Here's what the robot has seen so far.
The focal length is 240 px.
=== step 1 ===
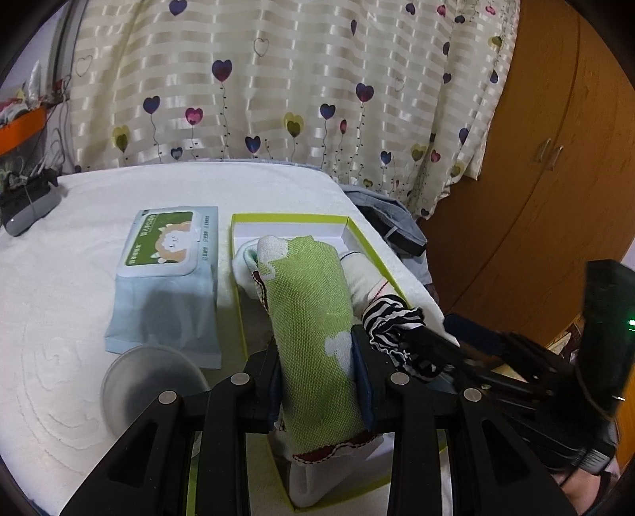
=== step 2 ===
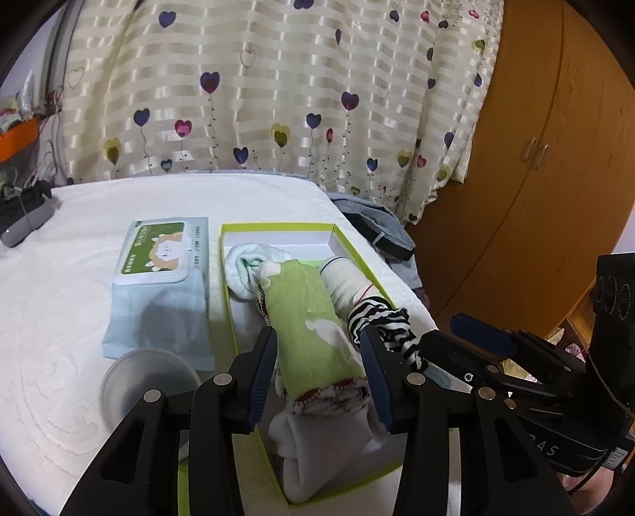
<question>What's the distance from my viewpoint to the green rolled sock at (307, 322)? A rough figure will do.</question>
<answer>139 mm, roughly.</answer>
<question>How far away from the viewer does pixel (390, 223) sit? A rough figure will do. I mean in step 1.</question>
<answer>Its depth is about 614 mm.</answer>
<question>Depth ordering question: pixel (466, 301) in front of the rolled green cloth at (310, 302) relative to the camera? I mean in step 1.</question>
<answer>No.</answer>
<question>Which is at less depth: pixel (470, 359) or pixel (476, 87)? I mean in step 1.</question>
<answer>Pixel (470, 359) is closer.</answer>
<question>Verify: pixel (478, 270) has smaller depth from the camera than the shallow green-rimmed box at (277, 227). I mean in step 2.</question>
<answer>No.</answer>
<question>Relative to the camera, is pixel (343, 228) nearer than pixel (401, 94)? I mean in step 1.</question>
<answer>Yes.</answer>
